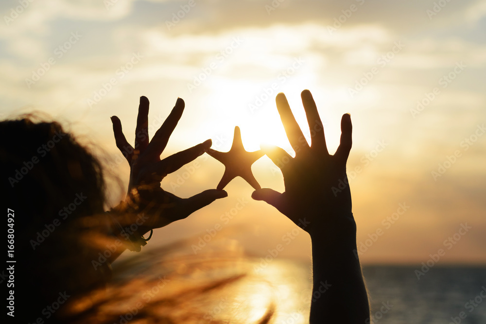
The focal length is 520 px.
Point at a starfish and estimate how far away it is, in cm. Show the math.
Position in the image: (237, 162)
Endpoints: (234, 127), (254, 188)
Size in the image = √((254 − 234)² + (188 − 127)²) = 64 px
Real size ≈ 8.0 cm
Distance = focal length × real size ÷ size in the image = 520 × 8.0 ÷ 64 = 65.0 cm
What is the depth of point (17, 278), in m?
0.32
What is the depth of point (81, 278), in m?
0.33
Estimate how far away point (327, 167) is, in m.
0.44
